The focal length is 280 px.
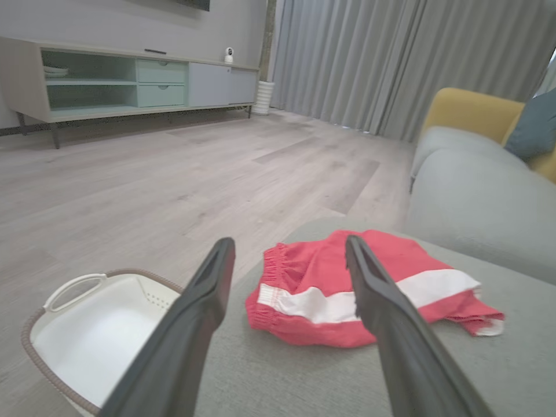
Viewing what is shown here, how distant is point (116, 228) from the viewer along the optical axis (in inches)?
39.38

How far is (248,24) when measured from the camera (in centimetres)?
310.0

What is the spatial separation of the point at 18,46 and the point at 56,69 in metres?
0.187

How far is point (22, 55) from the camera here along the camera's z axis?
1.338m

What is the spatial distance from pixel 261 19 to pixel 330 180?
253.0 cm

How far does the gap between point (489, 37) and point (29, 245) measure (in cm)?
404.1

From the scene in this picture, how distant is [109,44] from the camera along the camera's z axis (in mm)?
1915

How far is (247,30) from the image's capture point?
3.141 metres

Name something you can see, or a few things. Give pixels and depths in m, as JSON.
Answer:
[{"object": "garment", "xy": [317, 289], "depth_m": 0.269}, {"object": "TV console", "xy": [120, 78], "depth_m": 1.837}, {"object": "basket", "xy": [90, 329], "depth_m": 0.511}]

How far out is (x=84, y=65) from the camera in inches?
67.52

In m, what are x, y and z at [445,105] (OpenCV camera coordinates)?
(1.520, -0.934, 2.524)

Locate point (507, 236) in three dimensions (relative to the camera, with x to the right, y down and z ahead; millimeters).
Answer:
(499, 61, 586)

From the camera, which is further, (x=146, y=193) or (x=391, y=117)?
(x=391, y=117)

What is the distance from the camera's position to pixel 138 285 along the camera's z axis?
1.959 feet

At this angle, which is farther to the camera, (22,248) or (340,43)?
(340,43)

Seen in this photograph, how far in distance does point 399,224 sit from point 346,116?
2.703 meters

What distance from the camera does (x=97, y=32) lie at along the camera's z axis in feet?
5.980

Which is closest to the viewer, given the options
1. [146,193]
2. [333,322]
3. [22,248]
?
[333,322]
